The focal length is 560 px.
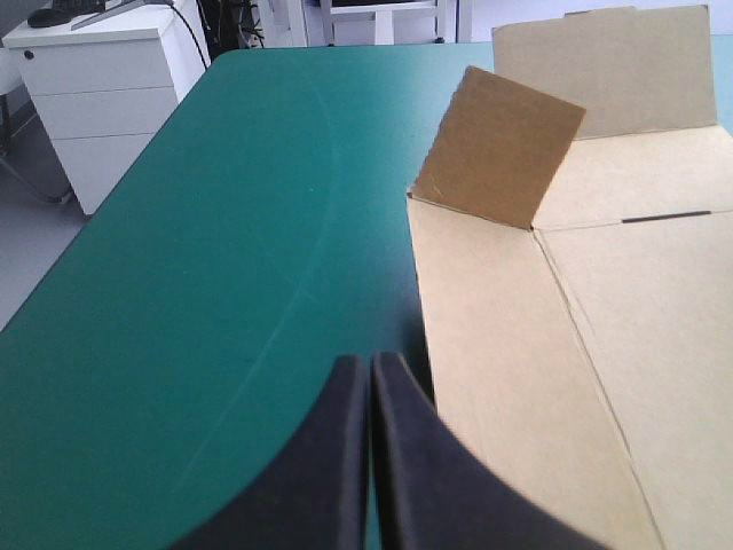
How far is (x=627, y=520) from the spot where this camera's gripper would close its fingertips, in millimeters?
205

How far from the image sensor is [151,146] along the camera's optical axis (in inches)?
22.14

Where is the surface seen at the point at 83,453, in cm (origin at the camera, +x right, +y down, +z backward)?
(-14.9, 11.1, -30.6)

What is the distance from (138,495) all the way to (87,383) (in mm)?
88

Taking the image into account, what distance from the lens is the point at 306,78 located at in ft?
2.180

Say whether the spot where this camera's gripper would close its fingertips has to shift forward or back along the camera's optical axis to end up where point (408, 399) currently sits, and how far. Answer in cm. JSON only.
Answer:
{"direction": "back", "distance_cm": 2.5}

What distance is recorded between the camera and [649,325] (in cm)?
34.5

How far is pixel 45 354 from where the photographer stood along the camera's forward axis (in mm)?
362

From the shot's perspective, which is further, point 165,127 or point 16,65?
point 16,65

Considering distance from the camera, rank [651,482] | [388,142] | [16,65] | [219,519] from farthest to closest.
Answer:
1. [16,65]
2. [388,142]
3. [651,482]
4. [219,519]

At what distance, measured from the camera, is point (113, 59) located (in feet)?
5.102

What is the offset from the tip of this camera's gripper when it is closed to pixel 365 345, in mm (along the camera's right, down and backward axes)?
(1, 30, -229)

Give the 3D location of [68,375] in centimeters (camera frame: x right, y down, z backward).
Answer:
(-17.8, 7.8, -34.8)

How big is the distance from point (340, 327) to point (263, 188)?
18.0 cm

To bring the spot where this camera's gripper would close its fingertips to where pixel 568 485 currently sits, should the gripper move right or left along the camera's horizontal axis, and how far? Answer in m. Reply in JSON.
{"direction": "right", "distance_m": 0.097}

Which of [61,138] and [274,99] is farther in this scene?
[61,138]

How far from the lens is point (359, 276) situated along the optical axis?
397 millimetres

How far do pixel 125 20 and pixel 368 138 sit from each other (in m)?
1.329

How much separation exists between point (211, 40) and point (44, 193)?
85.5cm

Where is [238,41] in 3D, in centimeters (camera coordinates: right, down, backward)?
(-51.2, -85.6, -237.8)

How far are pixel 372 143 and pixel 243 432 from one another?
31.3 centimetres

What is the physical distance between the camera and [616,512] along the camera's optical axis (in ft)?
0.860

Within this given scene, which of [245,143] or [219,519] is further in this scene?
[245,143]

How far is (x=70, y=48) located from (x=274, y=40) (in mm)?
962

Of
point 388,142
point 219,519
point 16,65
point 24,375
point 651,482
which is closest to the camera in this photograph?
point 219,519

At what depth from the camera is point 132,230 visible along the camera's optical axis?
0.456m

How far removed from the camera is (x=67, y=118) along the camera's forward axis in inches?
65.67
